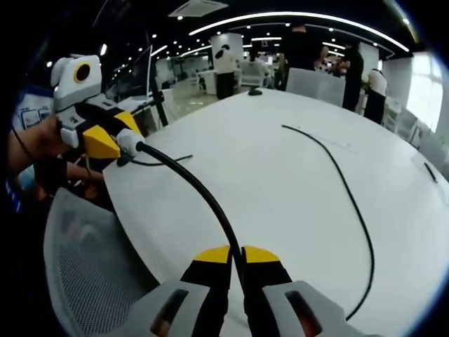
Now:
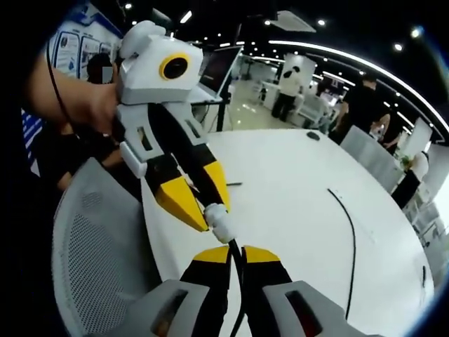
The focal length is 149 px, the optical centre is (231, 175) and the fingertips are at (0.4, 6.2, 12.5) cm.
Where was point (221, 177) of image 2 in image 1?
[129, 119]
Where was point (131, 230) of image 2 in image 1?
[112, 240]
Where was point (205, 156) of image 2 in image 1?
[115, 111]
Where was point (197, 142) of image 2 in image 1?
[109, 107]
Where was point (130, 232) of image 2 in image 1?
[111, 240]
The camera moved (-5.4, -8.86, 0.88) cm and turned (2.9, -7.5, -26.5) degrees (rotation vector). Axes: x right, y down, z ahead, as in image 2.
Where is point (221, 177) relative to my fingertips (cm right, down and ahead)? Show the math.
In image 1: (129, 119)
Lens distortion: too large to triangulate
Estimated depth ≈ 13.3 cm
Right of the camera = (x − centre x) × depth ÷ focal length = (221 − 231) × 13.3 ÷ 149 = -0.9 cm
Down from the camera = (y − centre y) × depth ÷ focal length = (177 − 175) × 13.3 ÷ 149 = 0.2 cm
Offset = (right, down, depth) − fingertips = (-0.9, 0.2, 13.3) − (0.4, 6.2, 12.5) = (-1.3, -6.0, 0.8) cm
Between the fingers? no
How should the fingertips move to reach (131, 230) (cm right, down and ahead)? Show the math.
In image 1: (112, 240)
Lens distortion: too large to triangulate
Estimated depth ≈ 23.9 cm
Right of the camera ≈ -20.4 cm
Down from the camera ≈ 11.4 cm
Offset = (right, down, depth) − fingertips = (-20.4, 11.4, 23.9) − (0.4, 6.2, 12.5) = (-20.8, 5.2, 11.4) cm
Between the fingers? no
